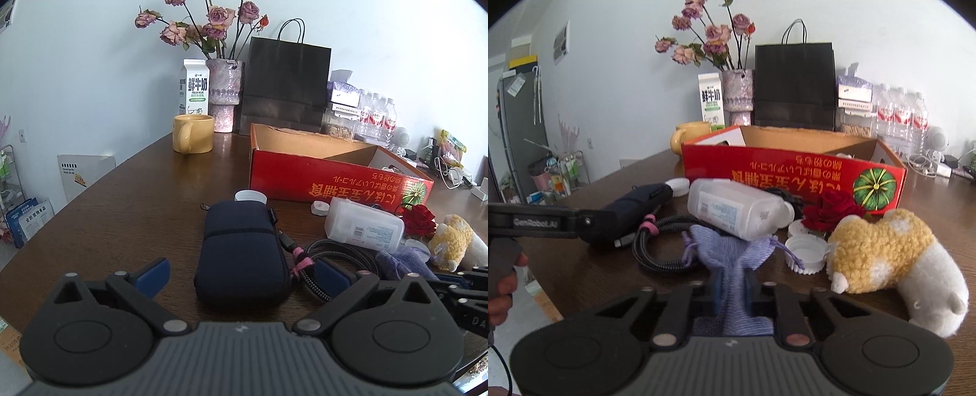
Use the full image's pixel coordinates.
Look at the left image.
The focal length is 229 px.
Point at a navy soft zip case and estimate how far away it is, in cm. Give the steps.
Pixel: (241, 252)
Edges: (199, 259), (282, 246)
Apparent size = √((282 - 199)² + (259 - 246)²) = 84 px
Physical size ≈ 7.0 cm
Depth = focal length × physical size / apparent size = 229 × 7.0 / 84 = 19.1 cm
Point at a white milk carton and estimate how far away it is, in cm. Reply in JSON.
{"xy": [194, 89], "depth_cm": 58.7}
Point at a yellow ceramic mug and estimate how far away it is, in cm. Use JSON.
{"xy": [193, 133], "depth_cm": 45.7}
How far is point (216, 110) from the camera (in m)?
0.673
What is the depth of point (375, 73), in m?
0.634
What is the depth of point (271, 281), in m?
0.156
